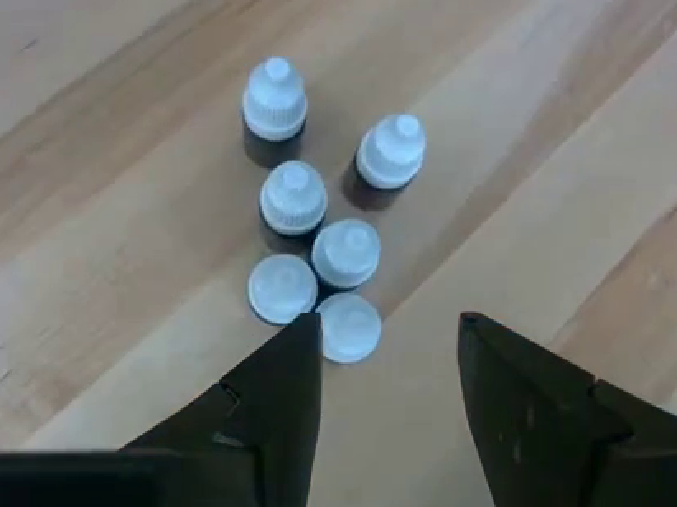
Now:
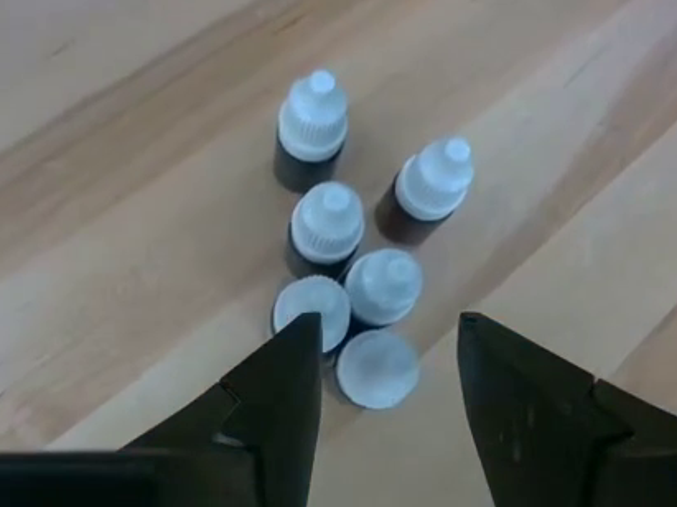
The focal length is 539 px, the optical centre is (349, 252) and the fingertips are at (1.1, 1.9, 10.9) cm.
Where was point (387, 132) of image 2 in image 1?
[350, 104]
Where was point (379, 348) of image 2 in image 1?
[346, 309]
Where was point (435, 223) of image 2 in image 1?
[397, 189]
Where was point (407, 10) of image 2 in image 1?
out of view
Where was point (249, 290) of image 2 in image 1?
[230, 260]
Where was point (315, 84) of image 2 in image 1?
[271, 71]
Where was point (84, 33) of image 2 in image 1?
[50, 28]
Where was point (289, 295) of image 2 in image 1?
[261, 267]
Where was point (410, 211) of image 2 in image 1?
[371, 181]
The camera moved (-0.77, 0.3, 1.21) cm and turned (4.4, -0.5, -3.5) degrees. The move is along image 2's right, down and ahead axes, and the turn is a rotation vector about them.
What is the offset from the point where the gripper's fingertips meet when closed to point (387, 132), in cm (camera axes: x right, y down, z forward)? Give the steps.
Same point in image 1: (350, 104)
Lens distortion: small
Corrected for the turn = (350, 104) rotated by (-4.4, 0.5, 3.5) degrees = (362, 148)
Parallax in x = 362 − 387 = -25 px
Pixels from centre = 362 − 349 = 13 px
Depth = (focal length × move right − pixels from centre × move ahead) ÷ parallax = (539 × (-0.77) − 13 × 1.21) ÷ (-25) = (-415.03 − 15.73) ÷ (-25) = -430.76 ÷ (-25) = 17.2 cm
Right of the camera = (x − centre x) × depth ÷ focal length = (387 − 349) × 17.2 ÷ 539 = 1.2 cm
Down from the camera = (y − centre y) × depth ÷ focal length = (132 − 252) × 17.2 ÷ 539 = -3.8 cm
From the fingertips = (right, down, depth) − fingertips = (1.2, -3.8, 17.2) − (1.1, 1.9, 10.9) = (0.1, -5.7, 6.3) cm
Is that point where the fingertips would close? no
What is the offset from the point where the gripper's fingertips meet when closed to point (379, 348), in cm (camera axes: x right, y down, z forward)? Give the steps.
Same point in image 1: (346, 309)
Lens distortion: small
Corrected for the turn = (346, 309) rotated by (-4.4, 0.5, 3.5) degrees = (346, 351)
Parallax in x = 346 − 379 = -33 px
Pixels from centre = 346 − 349 = -3 px
Depth = (focal length × move right − pixels from centre × move ahead) ÷ parallax = (539 × (-0.77) − (-3) × 1.21) ÷ (-33) = (-415.03 − (-3.63)) ÷ (-33) = -411.4 ÷ (-33) = 12.5 cm
Right of the camera = (x − centre x) × depth ÷ focal length = (379 − 349) × 12.5 ÷ 539 = 0.7 cm
Down from the camera = (y − centre y) × depth ÷ focal length = (348 − 252) × 12.5 ÷ 539 = 2.2 cm
From the fingertips = (right, down, depth) − fingertips = (0.7, 2.2, 12.5) − (1.1, 1.9, 10.9) = (-0.4, 0.3, 1.6) cm
Is that point where the fingertips would close? maybe
